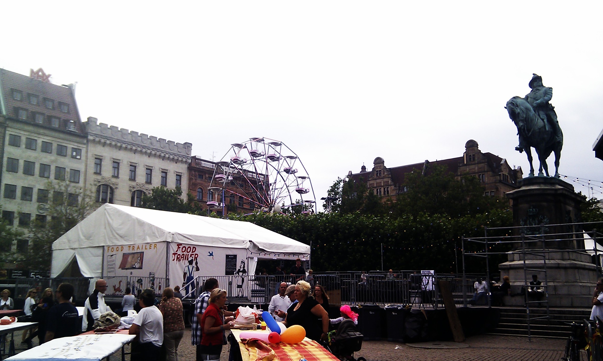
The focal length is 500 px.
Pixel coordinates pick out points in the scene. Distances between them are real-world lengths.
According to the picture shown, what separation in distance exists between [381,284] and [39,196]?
139 ft

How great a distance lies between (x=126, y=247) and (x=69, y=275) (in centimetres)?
448

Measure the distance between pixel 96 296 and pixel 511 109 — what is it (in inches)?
603

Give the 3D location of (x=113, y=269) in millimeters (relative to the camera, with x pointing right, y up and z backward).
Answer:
(-7585, -3581, -19969)

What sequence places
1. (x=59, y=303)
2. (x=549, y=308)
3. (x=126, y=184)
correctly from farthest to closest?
(x=126, y=184)
(x=549, y=308)
(x=59, y=303)

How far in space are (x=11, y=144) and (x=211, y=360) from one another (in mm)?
50251

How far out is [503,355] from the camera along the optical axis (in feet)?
38.0

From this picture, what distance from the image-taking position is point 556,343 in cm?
1320

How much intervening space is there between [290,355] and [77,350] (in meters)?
2.42

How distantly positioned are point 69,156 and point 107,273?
37.8 metres

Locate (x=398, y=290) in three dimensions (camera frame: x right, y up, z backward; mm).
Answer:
(2957, -3342, -15078)

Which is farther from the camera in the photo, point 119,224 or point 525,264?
point 119,224

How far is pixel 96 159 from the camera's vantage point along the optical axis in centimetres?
5600

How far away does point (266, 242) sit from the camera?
21.7m

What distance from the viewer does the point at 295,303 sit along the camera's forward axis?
784cm

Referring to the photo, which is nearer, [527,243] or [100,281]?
[100,281]

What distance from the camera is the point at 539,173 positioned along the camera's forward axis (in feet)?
59.6

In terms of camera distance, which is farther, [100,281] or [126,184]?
[126,184]

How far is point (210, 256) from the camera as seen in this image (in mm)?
19562

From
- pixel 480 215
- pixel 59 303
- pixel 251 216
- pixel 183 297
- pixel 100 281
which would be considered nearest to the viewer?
pixel 59 303

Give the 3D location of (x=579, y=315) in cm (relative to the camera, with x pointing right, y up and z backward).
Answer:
(803, -388, -1432)

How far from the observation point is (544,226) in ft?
46.4

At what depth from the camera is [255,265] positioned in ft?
70.0
